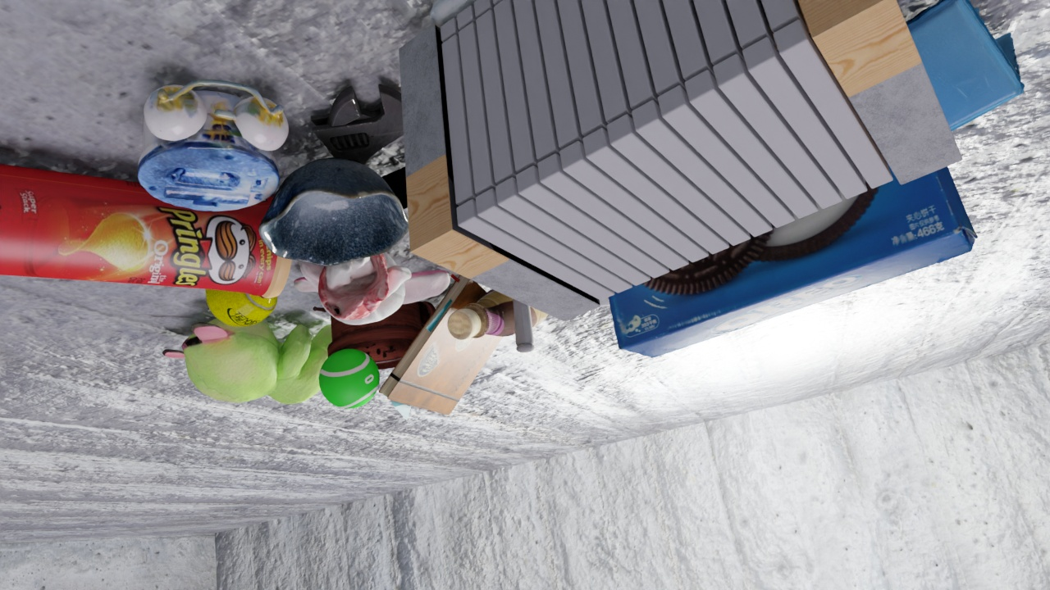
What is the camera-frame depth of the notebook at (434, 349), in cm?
92.3
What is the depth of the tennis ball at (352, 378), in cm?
82.3
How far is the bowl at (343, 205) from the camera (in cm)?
56.9
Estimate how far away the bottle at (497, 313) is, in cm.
86.7
